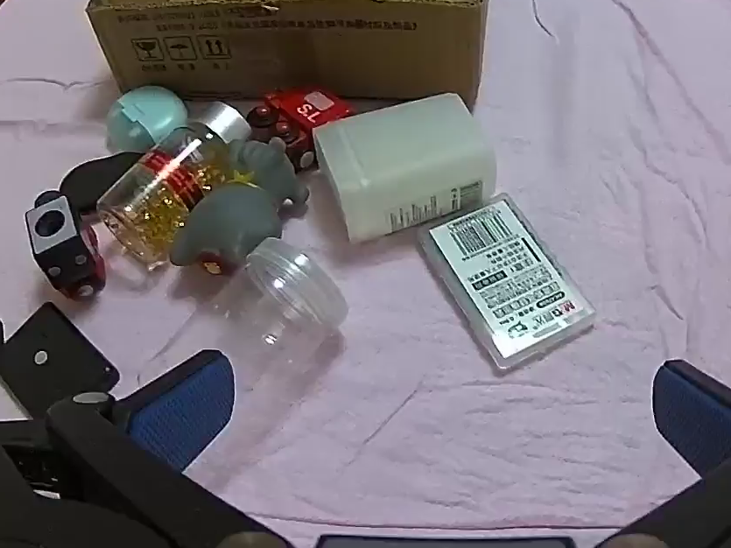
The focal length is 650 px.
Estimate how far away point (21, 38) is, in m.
0.467
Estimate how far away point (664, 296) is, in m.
0.319
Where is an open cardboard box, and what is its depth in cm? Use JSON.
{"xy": [293, 48], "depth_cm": 37.5}
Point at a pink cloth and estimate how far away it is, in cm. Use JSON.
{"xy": [687, 153], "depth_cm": 38.1}
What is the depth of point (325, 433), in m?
0.276
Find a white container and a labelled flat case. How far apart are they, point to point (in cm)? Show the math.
White container: pixel (411, 166), depth ≈ 32.3 cm
Labelled flat case: pixel (508, 280), depth ≈ 31.6 cm
Difference in the image plane ≈ 7.3 cm
Depth difference = 32.3 − 31.6 = 0.7 cm
Straight-line distance = √(difference in the image plane² + depth difference²) = √(7.3² + 0.7²) = 7.3 cm
